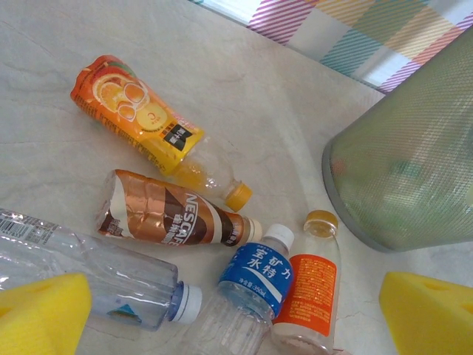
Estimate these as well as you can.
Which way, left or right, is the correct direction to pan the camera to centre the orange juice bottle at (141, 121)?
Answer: Left.
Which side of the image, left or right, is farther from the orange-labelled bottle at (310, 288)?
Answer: Left.
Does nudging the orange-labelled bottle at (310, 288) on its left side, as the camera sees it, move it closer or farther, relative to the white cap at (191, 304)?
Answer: Farther.
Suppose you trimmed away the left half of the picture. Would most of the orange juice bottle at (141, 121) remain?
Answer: No.
